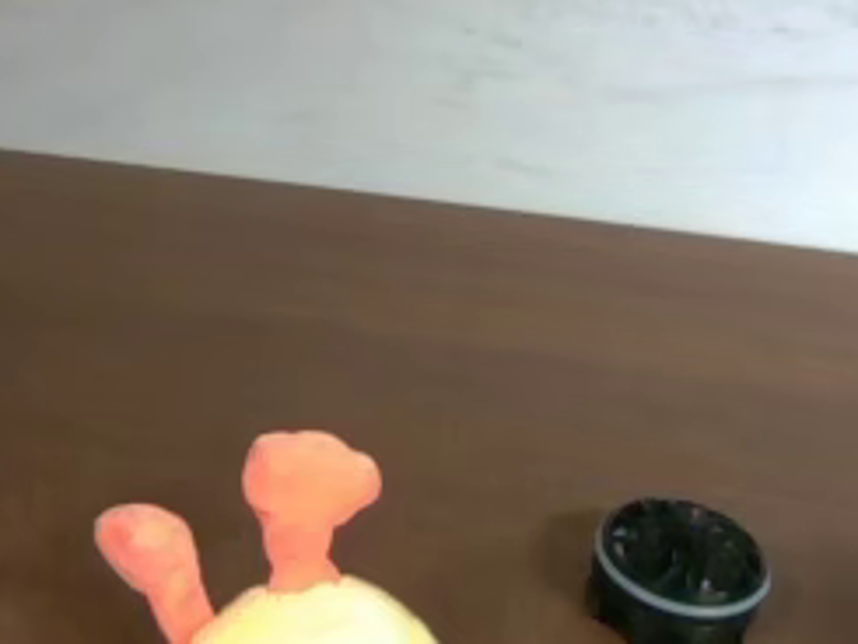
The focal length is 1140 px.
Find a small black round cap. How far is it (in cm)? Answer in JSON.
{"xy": [684, 579], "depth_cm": 35.2}
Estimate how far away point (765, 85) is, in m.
0.555
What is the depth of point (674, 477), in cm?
42.1
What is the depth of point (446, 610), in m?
0.360
